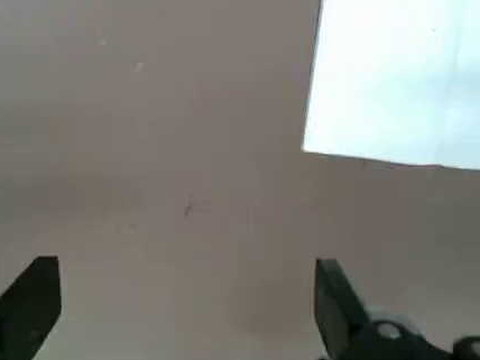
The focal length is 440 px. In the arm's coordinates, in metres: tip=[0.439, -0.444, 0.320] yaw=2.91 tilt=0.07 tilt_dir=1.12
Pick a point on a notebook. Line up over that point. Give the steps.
Notebook: pixel (441, 63)
Going straight down, the gripper lands at: (215, 110)
Gap right in the picture ≈ 0.234 m
Gap up in the picture ≈ 0.052 m
Picture right, in the arm's axes = (cos(yaw), sin(yaw)) = (cos(2.91), sin(2.91)) = (-0.973, 0.230)
Picture up, in the arm's axes = (-sin(yaw), cos(yaw)) = (-0.230, -0.973)
Move = gap right × picture right + gap up × picture up = 0.234 × (-0.973, 0.230) + 0.052 × (-0.230, -0.973) = (-0.240, 0.003) m
Goal = tip + move = (0.439, -0.444) + (-0.240, 0.003) = (0.199, -0.441) m
Distance to move = √((-0.240)² + 0.003²) = 0.240 m
Lined up already (within 0.02 m)? 0.240 ≥ 0.02, so no
